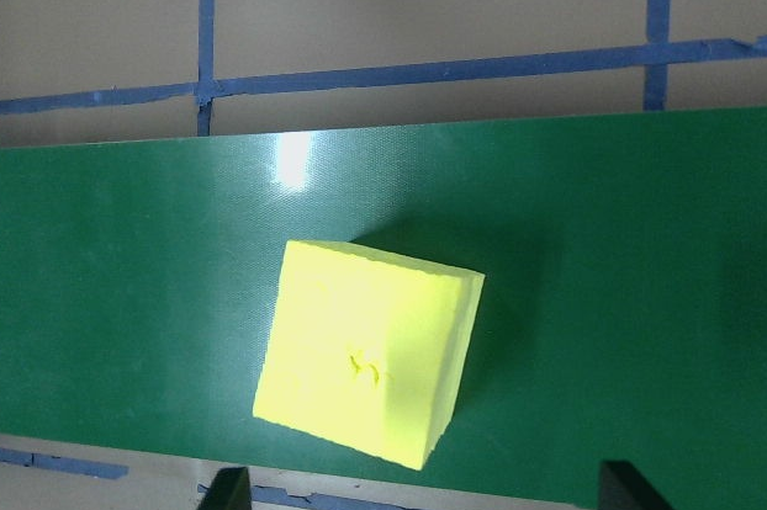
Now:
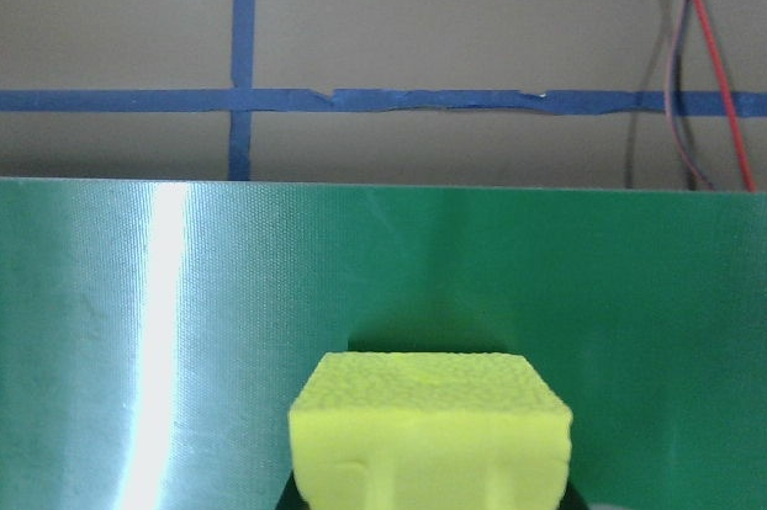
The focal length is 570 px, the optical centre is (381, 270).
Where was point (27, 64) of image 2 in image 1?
[441, 40]
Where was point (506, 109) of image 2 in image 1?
out of view
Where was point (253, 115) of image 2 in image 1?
[669, 67]
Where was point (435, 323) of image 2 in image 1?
out of view
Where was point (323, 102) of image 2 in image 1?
[745, 50]
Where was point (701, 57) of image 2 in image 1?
out of view
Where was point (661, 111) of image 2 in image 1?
out of view
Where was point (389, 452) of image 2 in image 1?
out of view
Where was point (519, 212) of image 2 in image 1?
out of view
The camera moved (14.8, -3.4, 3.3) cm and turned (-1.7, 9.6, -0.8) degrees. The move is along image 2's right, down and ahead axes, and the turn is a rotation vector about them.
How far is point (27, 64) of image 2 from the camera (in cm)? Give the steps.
Match in image 1: (441, 40)
Lens distortion: small
With the camera's turn undone = (441, 40) rotated by (1.7, -9.6, 0.8) degrees = (349, 21)
Shift in x = 349 − 27 = 322 px
Pixels from centre = 349 − 381 = -32 px
Depth = (focal length × move right − pixels from centre × move ahead) / shift = (570 × 14.8 − (-32) × 3.3) / 322 = (8436 − (-105.6)) / 322 = 8541.6 / 322 = 26.5 cm
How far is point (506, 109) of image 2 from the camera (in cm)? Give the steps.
Match in image 1: out of view, so can't triangulate
Depth ≈ 23.9 cm
